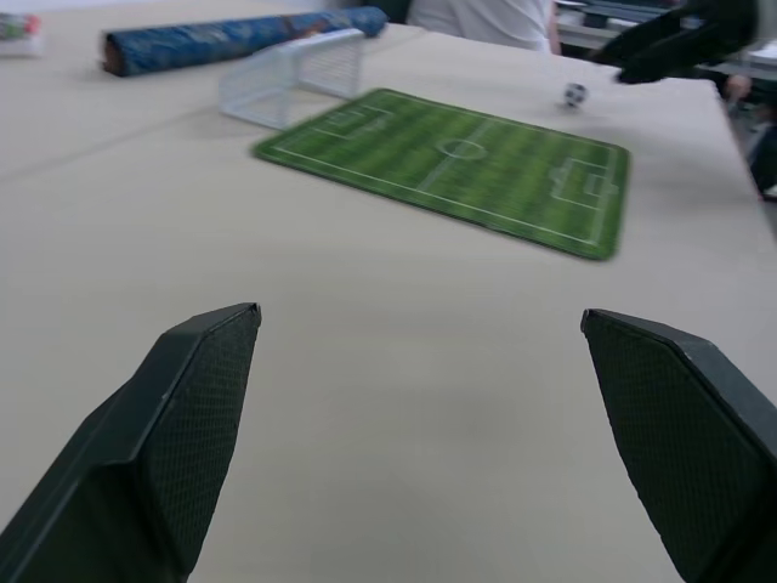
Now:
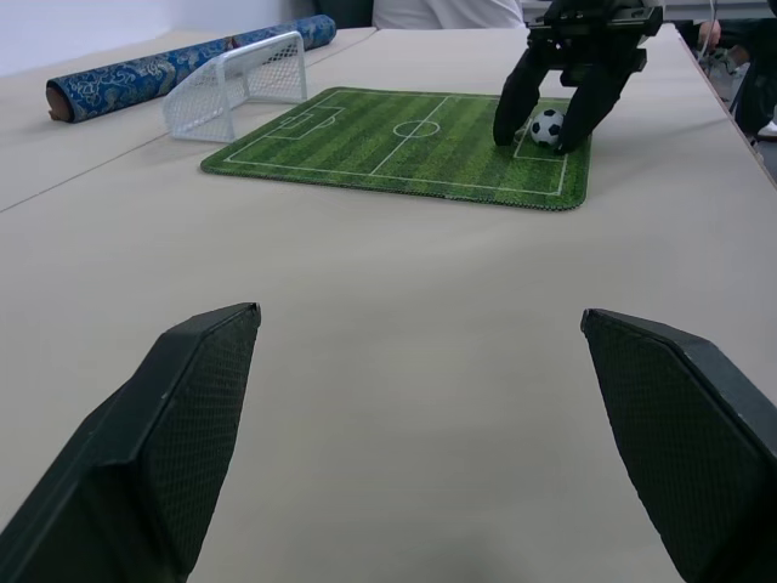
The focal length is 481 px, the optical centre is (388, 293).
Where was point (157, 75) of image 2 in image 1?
[212, 44]
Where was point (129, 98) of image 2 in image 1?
[181, 62]
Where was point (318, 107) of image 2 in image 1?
[366, 107]
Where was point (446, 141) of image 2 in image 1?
[490, 168]
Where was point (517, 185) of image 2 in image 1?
[556, 227]
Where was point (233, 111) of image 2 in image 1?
[283, 95]
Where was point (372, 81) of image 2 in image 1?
[419, 88]
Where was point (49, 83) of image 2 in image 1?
[104, 34]
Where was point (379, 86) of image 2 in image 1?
[426, 95]
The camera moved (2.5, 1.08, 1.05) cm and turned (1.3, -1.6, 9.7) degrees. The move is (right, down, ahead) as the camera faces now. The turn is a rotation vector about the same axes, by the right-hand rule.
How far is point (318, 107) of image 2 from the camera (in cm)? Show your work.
Same point in image 1: (366, 107)
Lens distortion: small
Corrected for the turn = (366, 107) rotated by (-1.3, 1.6, -9.7) degrees = (350, 125)
Disparity in x = 350 - 318 = 32 px
Pixels from centre = 350 - 388 = -38 px
Depth = (focal length * move right - pixels from centre * move ahead) / disparity = (481 * 2.5 - (-38) * 1.05) / 32 = (1202.5 - (-39.9)) / 32 = 1242.4 / 32 = 38.8 cm
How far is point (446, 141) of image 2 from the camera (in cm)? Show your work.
Same point in image 1: (490, 168)
Lens distortion: small
Corrected for the turn = (490, 168) rotated by (-1.3, 1.6, -9.7) degrees = (482, 162)
Disparity in x = 482 - 446 = 36 px
Pixels from centre = 482 - 388 = 94 px
Depth = (focal length * move right - pixels from centre * move ahead) / disparity = (481 * 2.5 - 94 * 1.05) / 36 = (1202.5 - 98.7) / 36 = 1103.8 / 36 = 30.7 cm
